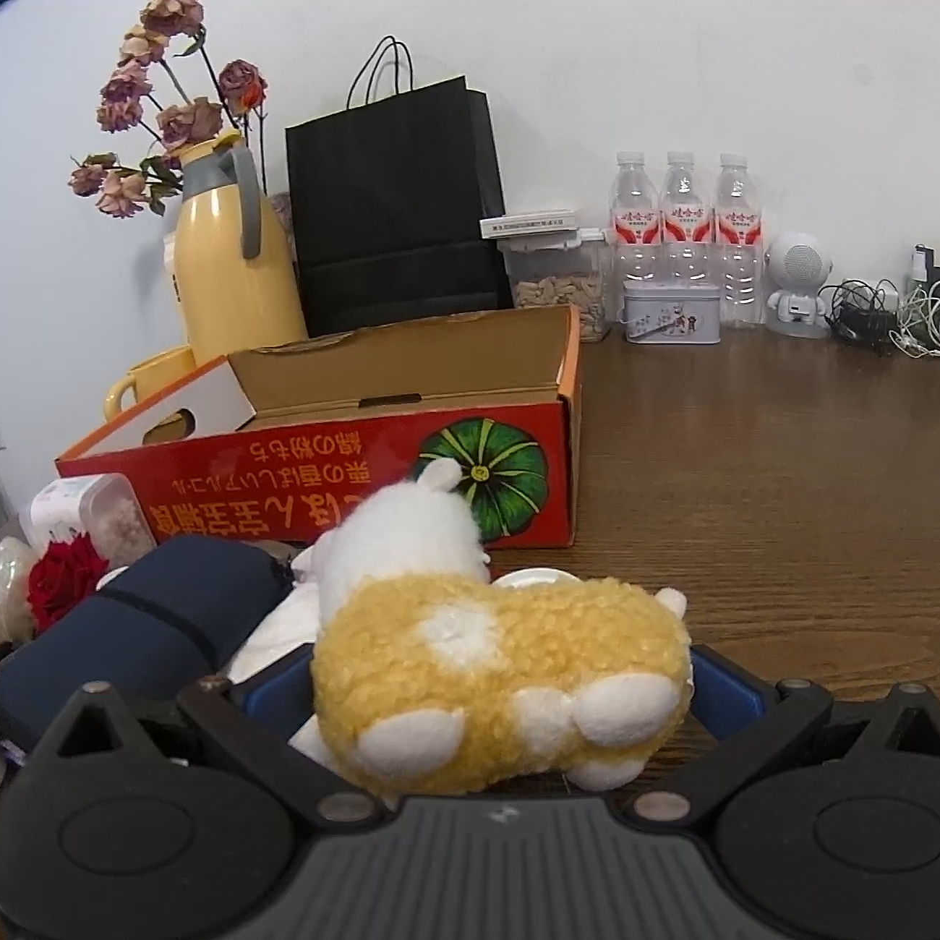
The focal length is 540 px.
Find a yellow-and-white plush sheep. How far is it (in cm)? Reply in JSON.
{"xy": [499, 673], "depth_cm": 11.9}
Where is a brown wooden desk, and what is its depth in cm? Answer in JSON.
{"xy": [831, 505], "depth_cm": 24.8}
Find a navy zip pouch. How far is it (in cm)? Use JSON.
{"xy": [144, 630], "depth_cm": 15.6}
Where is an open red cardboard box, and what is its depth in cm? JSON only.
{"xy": [332, 476], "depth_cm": 23.4}
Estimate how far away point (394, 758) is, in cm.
10.9
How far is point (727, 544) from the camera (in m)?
0.232
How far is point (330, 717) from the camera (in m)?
0.116
